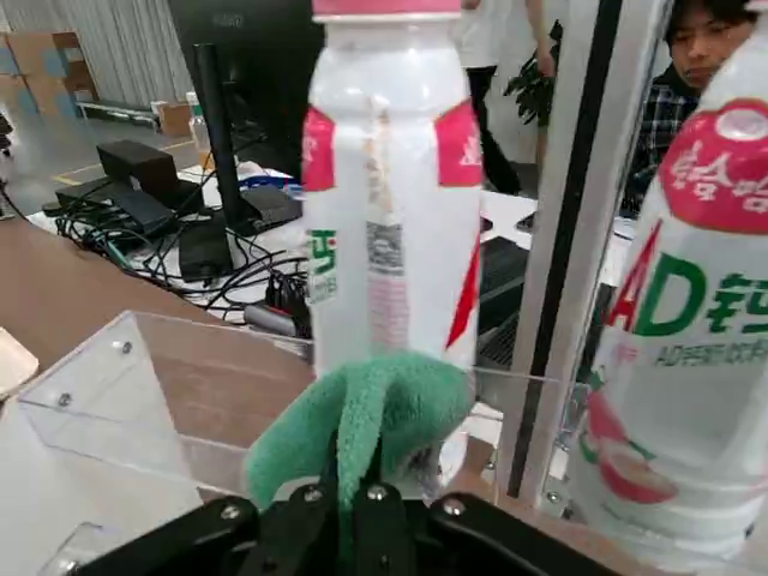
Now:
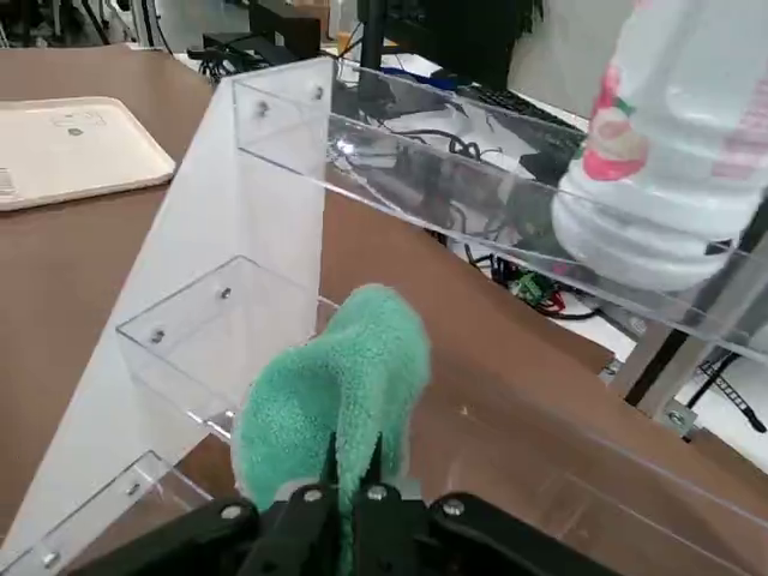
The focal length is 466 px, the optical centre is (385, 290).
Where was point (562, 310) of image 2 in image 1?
hidden
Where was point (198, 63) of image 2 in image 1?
[54, 220]
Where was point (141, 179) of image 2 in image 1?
out of view
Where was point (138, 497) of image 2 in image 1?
out of view
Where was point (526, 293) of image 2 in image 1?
hidden
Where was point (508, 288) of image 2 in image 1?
hidden
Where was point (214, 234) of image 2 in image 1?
[43, 524]
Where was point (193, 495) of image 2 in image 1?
out of view
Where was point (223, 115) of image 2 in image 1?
[19, 427]
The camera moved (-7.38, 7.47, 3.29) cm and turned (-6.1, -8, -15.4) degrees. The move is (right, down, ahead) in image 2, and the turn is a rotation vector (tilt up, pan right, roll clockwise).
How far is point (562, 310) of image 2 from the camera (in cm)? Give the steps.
Match in image 1: hidden, so can't triangulate
Depth by eye ≈ 47.4 cm
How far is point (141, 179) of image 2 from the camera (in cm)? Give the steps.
Match in image 1: out of view, so can't triangulate
Depth by eye ≈ 52.7 cm
